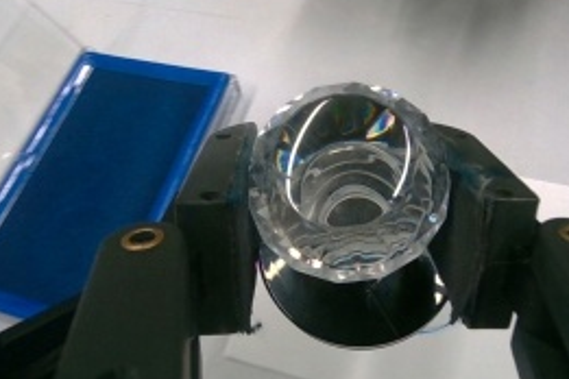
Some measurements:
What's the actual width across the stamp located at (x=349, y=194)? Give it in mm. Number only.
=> 38
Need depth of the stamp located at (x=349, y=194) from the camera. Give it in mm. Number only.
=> 102
